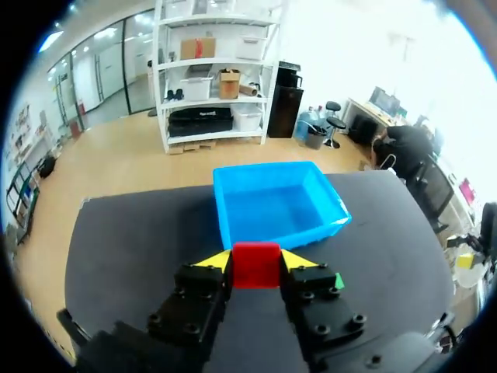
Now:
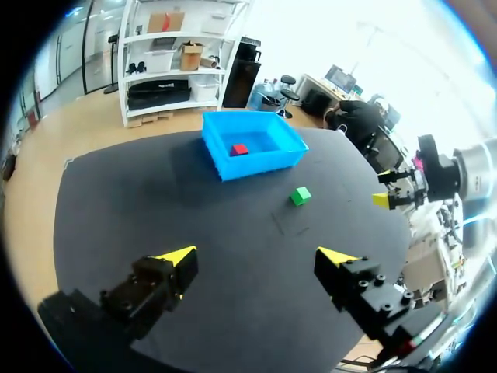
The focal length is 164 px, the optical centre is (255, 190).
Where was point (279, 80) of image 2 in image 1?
[324, 107]
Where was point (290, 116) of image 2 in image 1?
[338, 145]
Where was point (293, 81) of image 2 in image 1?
[339, 108]
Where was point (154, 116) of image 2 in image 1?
[196, 145]
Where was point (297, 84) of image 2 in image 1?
[342, 110]
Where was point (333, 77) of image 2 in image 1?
[377, 100]
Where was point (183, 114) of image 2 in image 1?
[226, 144]
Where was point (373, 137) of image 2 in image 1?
[422, 166]
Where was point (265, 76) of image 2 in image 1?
[309, 103]
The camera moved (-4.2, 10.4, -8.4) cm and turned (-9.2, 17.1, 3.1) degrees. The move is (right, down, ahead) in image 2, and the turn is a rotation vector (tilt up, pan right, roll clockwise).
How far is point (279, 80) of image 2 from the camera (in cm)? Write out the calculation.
Match in image 1: (324, 107)
Lens distortion: too large to triangulate
Estimated depth ≈ 206.2 cm
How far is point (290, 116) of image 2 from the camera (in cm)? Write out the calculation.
Match in image 1: (338, 145)
Lens distortion: too large to triangulate
Estimated depth ≈ 235.0 cm
